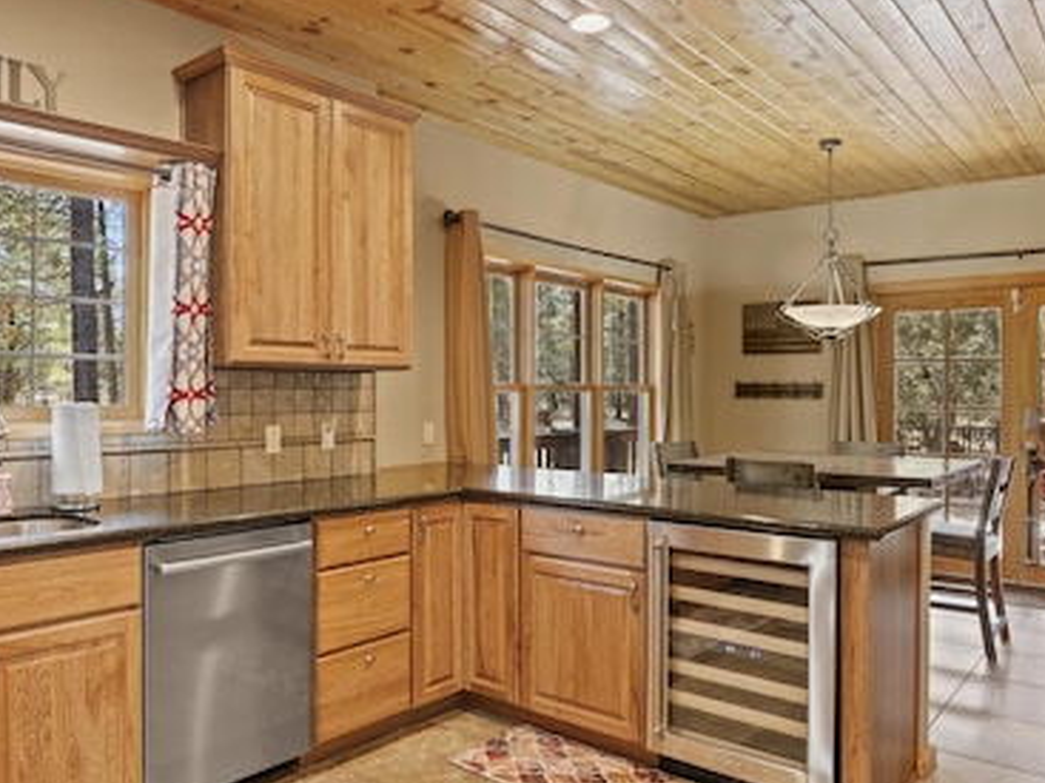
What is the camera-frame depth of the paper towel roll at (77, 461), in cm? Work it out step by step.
Edge pixels: (75, 400), (77, 506)
Actual size parallel to the image plane ≈ 32.8 cm
Apparent size = √((77 - 75)² + (506 - 400)²) = 106 px
Focal length ≈ 910 px
Distance = focal length × actual size / apparent size = 910 × 32.8 / 106 = 281.6 cm
